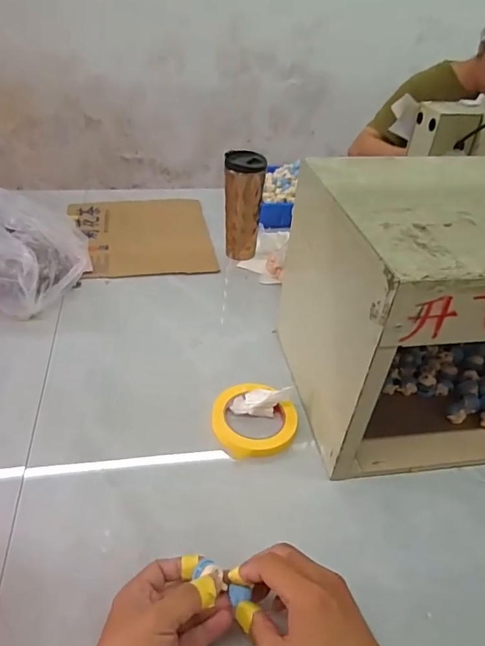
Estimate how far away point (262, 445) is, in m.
0.585
